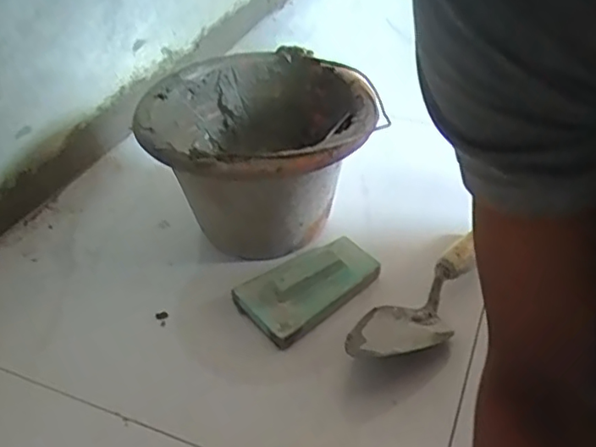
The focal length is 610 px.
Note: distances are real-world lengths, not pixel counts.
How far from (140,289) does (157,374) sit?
0.323ft

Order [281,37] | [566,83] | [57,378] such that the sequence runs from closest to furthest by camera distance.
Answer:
[566,83]
[57,378]
[281,37]

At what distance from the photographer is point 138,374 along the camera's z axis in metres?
0.620

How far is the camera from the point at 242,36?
135.3cm

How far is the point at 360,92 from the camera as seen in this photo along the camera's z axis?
0.677 m

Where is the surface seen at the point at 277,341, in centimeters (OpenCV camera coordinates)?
(-2.0, 11.3, 58.2)

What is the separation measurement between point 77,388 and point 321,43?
1.049 metres

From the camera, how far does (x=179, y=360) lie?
0.644m

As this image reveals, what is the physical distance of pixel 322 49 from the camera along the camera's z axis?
55.29 inches

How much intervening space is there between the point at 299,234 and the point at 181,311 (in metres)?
0.156

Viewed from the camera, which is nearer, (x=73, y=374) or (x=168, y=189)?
(x=73, y=374)

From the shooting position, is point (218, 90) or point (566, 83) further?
point (218, 90)

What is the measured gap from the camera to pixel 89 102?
984mm

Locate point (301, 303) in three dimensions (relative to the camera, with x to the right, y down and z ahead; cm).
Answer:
(0.4, 8.1, 62.1)

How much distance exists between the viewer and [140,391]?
62.4 cm

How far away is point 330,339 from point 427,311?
0.389 ft

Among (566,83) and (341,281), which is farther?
(341,281)

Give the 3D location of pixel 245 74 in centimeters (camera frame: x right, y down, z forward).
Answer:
(-6.7, -19.2, 78.4)

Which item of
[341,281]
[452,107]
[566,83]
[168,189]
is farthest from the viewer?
[168,189]

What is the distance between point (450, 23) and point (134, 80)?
2.845 ft

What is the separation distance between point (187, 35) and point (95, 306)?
2.199 feet

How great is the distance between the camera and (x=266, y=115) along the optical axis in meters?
0.787

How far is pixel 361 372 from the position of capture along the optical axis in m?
0.548
